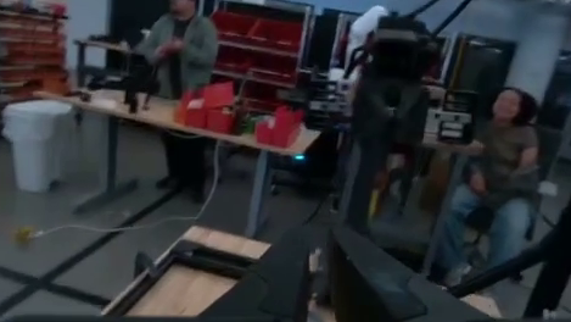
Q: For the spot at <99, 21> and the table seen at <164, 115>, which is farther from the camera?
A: That would be the spot at <99, 21>.
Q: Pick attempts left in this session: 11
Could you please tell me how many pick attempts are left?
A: There are 11 pick attempts left.
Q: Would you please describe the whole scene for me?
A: This looks like an indoor workspace with a grey floor, seen past two dark gripper fingers. A person stands behind a wooden-topped table holding red containers, while another person sits on the right. Shelves with red and orange bins line the background, and a white bin stands on the left.
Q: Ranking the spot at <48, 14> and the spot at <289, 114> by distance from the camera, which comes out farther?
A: Farther: the spot at <48, 14>
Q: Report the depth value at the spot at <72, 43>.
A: Maybe 518 centimetres.
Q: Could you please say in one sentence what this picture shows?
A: It shows a slightly blurry view of a workshop or lab, with dark gripper fingers in the foreground, wooden-topped tables, and two people in the background.
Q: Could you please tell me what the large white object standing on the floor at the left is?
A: It looks like a white trash bin.
